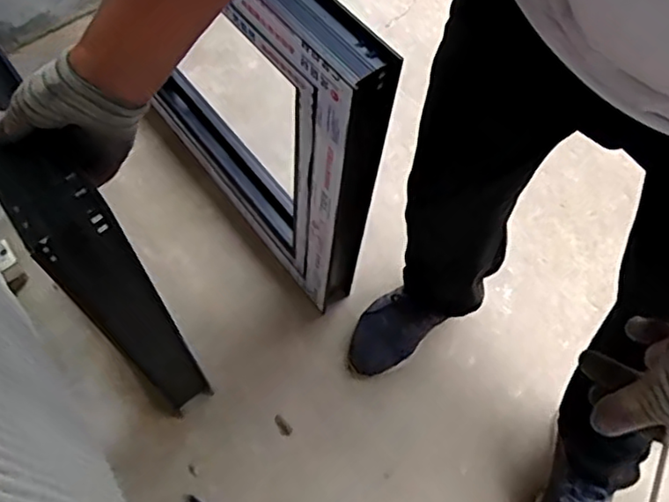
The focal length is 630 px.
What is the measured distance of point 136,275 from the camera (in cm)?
102.0

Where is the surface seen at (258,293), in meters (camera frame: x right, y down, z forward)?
(-0.140, 0.070, 1.183)

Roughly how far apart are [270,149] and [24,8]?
63.7 cm

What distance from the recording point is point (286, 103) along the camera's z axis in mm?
1465

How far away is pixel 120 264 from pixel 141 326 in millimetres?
110

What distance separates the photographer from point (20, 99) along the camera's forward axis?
0.467 metres

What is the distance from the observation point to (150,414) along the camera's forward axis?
43.53 inches

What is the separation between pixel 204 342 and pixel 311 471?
0.271 meters

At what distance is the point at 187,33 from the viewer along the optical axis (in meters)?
0.430

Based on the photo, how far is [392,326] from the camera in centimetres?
113.4

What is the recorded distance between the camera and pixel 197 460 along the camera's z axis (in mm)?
1081

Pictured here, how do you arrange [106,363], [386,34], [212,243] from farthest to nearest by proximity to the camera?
[386,34], [212,243], [106,363]

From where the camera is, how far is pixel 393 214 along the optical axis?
1.275 meters

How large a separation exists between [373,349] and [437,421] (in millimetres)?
156

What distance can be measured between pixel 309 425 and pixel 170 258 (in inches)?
15.68

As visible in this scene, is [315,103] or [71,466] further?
[71,466]

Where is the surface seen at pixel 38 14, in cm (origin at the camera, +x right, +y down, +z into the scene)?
(-67.9, -54.0, 136.0)

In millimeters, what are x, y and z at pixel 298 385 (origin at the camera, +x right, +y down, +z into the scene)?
(-63, 220, 1145)

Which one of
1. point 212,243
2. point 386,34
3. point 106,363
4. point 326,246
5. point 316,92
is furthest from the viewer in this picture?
point 386,34

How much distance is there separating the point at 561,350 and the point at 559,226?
0.840 feet

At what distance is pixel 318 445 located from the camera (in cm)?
111.2

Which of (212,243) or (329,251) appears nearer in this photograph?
(329,251)

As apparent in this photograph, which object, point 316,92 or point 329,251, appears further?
point 329,251
